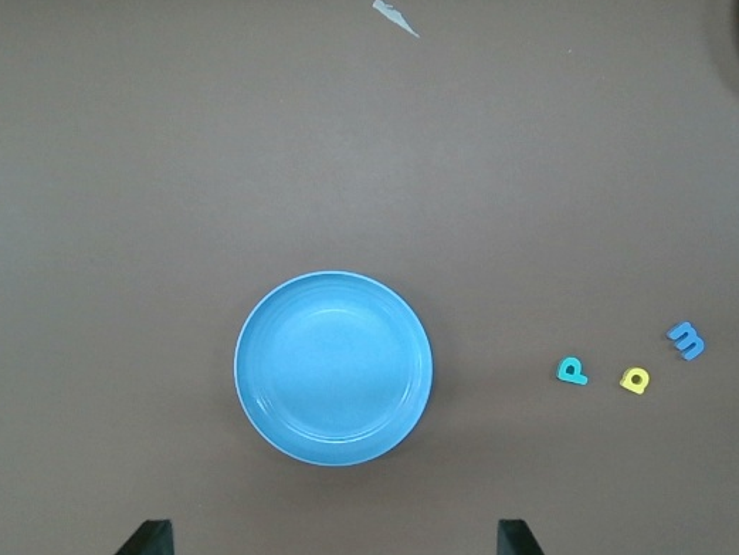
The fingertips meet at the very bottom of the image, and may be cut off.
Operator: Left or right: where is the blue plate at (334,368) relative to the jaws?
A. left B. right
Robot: A
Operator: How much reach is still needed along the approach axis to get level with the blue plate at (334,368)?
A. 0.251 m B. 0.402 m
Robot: B
